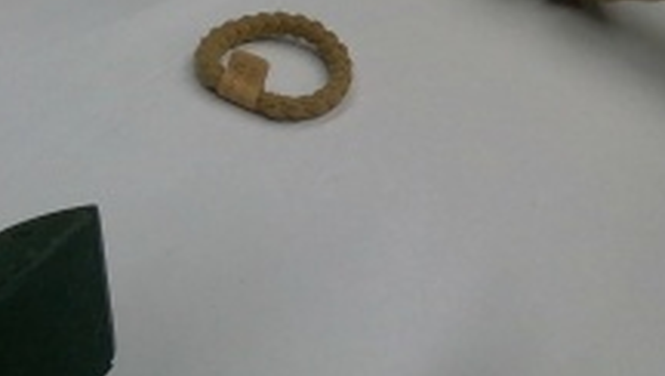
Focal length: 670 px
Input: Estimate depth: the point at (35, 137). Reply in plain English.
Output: In camera coordinates, the point at (35, 137) has a depth of 21.3 cm.
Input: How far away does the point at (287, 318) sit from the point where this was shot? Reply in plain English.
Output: The estimated depth of the point at (287, 318) from the camera is 18.3 cm.
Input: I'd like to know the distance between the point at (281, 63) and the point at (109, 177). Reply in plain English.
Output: Straight-line distance, the point at (281, 63) to the point at (109, 177): 8.4 cm.
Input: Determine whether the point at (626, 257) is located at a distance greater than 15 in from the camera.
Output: No.
